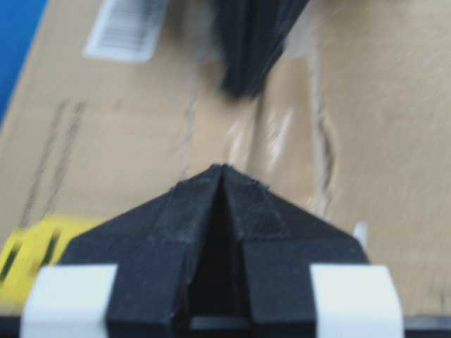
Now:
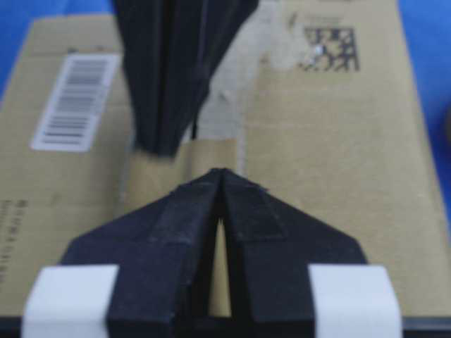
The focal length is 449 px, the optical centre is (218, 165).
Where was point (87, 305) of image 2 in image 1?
on the gripper
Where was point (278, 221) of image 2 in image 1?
on the gripper
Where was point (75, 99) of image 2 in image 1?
out of view
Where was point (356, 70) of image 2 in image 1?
out of view
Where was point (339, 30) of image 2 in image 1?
out of view
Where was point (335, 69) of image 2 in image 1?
out of view
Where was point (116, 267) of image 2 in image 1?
on the gripper
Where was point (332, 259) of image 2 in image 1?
on the gripper
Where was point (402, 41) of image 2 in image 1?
out of view
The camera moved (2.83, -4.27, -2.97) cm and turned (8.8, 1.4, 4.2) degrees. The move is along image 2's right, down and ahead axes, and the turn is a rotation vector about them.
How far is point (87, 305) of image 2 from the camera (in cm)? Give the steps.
Match in image 1: it moves with the camera, so can't triangulate
Depth ≈ 6.0 cm
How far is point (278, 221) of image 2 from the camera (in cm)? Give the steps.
Match in image 1: it moves with the camera, so can't triangulate
Depth ≈ 8.6 cm
